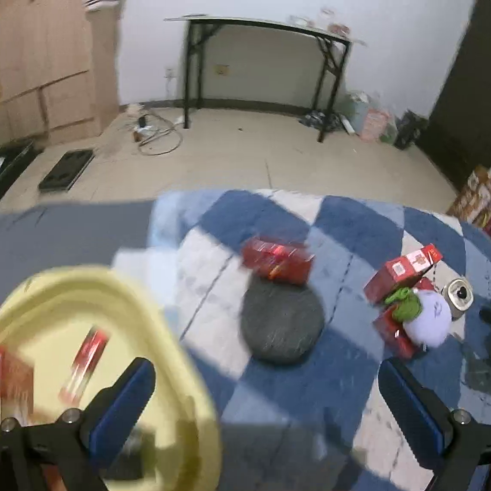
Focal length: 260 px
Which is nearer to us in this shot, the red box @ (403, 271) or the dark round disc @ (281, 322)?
The dark round disc

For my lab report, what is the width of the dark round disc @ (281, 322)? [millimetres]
61 millimetres

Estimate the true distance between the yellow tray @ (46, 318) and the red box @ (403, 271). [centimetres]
34.7 centimetres

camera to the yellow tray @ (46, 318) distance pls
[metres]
0.185 metres

